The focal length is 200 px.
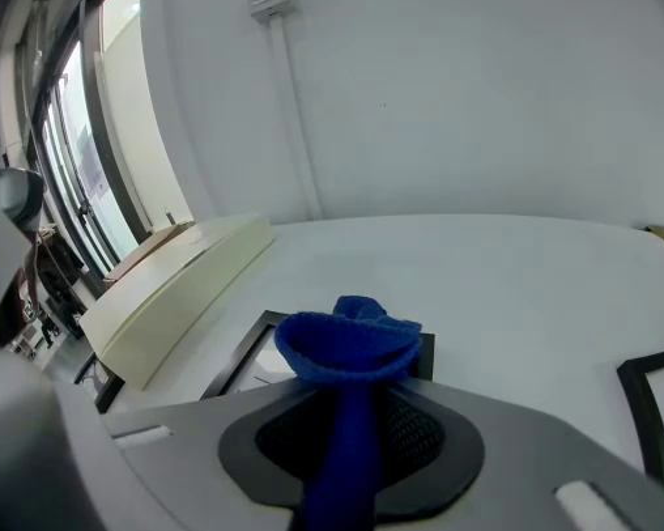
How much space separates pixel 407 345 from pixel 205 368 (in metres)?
0.18

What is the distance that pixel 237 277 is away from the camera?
0.29 m

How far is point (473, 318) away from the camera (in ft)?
0.46

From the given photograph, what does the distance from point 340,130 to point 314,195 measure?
15.0cm

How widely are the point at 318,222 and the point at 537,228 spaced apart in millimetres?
422

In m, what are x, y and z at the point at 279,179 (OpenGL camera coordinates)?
(-0.124, 0.196, -0.434)

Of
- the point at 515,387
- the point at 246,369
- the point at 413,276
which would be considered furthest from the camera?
the point at 413,276

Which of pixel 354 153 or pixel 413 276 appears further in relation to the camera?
pixel 354 153

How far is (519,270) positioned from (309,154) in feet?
1.38

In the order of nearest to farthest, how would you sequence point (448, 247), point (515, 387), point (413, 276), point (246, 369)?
1. point (515, 387)
2. point (246, 369)
3. point (413, 276)
4. point (448, 247)

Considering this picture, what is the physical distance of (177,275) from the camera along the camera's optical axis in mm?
210

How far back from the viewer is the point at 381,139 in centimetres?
34.5

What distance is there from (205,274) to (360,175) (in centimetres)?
33.6

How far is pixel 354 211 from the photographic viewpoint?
44.0 centimetres

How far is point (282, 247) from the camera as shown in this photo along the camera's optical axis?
34.5 centimetres

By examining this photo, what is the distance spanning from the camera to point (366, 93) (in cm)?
30.4

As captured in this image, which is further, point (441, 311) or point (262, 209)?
point (262, 209)

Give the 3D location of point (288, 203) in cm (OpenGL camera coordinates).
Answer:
(-10.6, 14.8, -46.4)

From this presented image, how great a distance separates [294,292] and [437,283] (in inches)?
6.26

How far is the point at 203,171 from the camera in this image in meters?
0.44

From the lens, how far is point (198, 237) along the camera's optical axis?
1.066 feet

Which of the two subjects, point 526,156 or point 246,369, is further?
point 526,156

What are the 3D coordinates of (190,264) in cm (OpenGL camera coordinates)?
(-18.1, 0.2, -22.9)
